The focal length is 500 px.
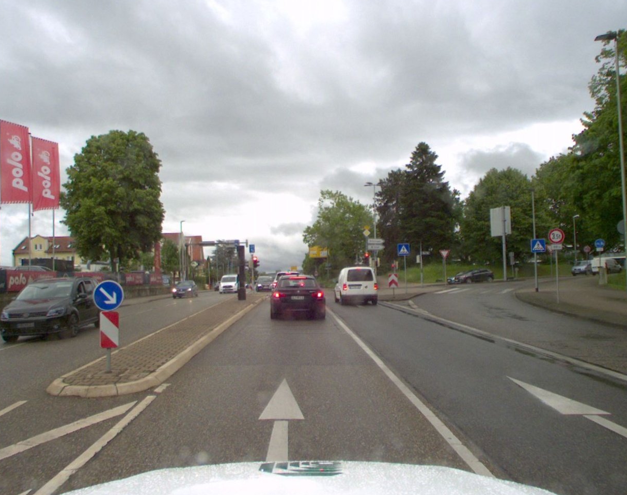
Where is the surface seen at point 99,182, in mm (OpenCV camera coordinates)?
(-21395, -6291, 49484)

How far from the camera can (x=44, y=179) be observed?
2616 cm

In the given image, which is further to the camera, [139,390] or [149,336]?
[149,336]

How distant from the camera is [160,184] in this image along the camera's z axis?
55.5 metres

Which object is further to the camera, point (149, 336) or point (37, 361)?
point (149, 336)

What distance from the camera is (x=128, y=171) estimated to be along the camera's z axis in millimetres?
52420

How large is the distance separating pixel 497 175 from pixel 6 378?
235 ft

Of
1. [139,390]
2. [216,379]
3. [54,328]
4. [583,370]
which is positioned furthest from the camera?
[54,328]

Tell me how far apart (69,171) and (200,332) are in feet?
158

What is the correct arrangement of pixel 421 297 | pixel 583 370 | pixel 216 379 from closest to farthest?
pixel 216 379 → pixel 583 370 → pixel 421 297

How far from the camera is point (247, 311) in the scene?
19.8 m

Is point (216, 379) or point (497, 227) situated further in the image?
point (497, 227)

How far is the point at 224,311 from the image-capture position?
59.4ft

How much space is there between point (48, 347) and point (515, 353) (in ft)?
31.8

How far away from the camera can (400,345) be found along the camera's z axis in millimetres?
10307

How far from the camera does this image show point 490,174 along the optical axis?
72215 millimetres

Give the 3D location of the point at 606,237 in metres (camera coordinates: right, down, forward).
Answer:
(22.42, -0.70, 39.53)

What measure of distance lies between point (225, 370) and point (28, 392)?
2753 mm

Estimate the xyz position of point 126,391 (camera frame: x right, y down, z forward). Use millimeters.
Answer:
(-2375, 1813, 6185)

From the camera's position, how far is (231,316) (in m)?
16.3

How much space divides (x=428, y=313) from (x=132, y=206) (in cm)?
4020

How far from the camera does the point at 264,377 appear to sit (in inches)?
278

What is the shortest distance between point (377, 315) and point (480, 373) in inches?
403
